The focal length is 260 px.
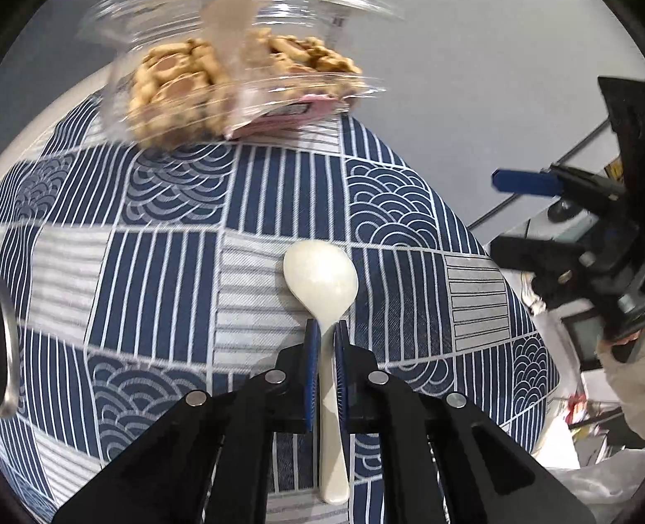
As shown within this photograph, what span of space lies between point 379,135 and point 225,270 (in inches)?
19.02

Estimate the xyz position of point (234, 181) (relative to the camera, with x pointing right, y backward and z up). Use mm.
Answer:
(-55, -148, 51)

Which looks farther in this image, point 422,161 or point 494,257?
point 422,161

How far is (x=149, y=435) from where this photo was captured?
0.047 m

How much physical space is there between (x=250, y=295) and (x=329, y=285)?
0.042 metres

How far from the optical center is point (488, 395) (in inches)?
5.71

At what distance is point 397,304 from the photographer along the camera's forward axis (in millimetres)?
149

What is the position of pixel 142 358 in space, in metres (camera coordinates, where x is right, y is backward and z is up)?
(-0.092, -0.100, -0.049)

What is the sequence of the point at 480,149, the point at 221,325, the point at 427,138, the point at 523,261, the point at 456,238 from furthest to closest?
1. the point at 427,138
2. the point at 480,149
3. the point at 456,238
4. the point at 221,325
5. the point at 523,261

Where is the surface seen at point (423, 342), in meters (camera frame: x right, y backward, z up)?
(0.063, -0.145, -0.050)

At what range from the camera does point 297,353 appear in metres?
0.098

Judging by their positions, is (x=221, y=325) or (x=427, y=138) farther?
(x=427, y=138)

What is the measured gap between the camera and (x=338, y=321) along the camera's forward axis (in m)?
0.131

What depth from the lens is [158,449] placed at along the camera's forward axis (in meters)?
0.045

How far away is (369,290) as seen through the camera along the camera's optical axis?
0.483ft

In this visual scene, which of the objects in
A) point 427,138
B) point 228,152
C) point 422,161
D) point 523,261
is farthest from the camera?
point 422,161

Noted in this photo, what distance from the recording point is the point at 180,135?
0.132 metres

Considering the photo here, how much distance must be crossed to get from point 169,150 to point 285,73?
0.104m

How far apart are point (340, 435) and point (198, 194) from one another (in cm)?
15.7

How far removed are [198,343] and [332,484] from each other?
0.339ft

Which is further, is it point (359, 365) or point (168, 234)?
point (168, 234)

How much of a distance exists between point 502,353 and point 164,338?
236 millimetres

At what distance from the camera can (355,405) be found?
0.072 m
